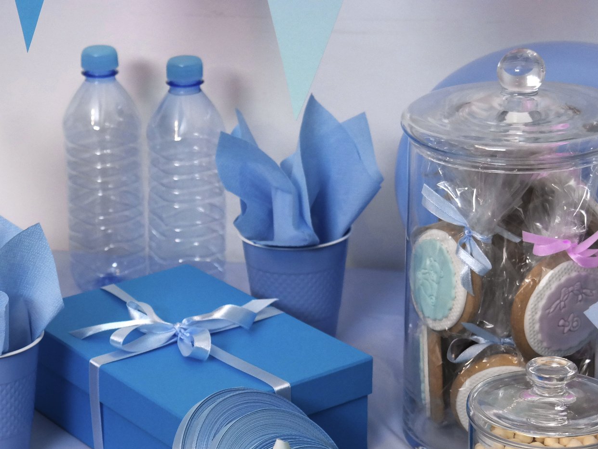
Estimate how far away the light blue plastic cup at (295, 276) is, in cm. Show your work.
Endpoints: (241, 237), (348, 237)
True size ≈ 11.2 cm
Size in pixels = 348 − 241 = 107 px
Focal length ≈ 1080 px
Depth = focal length × true size / size in pixels = 1080 × 11.2 / 107 = 113.0 cm
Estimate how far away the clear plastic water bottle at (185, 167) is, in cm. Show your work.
Endpoints: (184, 55), (187, 263)
True size ≈ 26.1 cm
Size in pixels = √((187 − 184)² + (263 − 55)²) = 208 px
Depth = focal length × true size / size in pixels = 1080 × 26.1 / 208 = 135.5 cm
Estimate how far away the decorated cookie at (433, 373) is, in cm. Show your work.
Endpoints: (428, 328), (433, 420)
True size ≈ 8.1 cm
Size in pixels = √((433 − 428)² + (420 − 328)²) = 92 px
Depth = focal length × true size / size in pixels = 1080 × 8.1 / 92 = 95.1 cm
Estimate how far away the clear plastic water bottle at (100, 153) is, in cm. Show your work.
Endpoints: (97, 45), (109, 284)
True size ≈ 30.5 cm
Size in pixels = √((109 − 97)² + (284 − 45)²) = 239 px
Depth = focal length × true size / size in pixels = 1080 × 30.5 / 239 = 137.8 cm
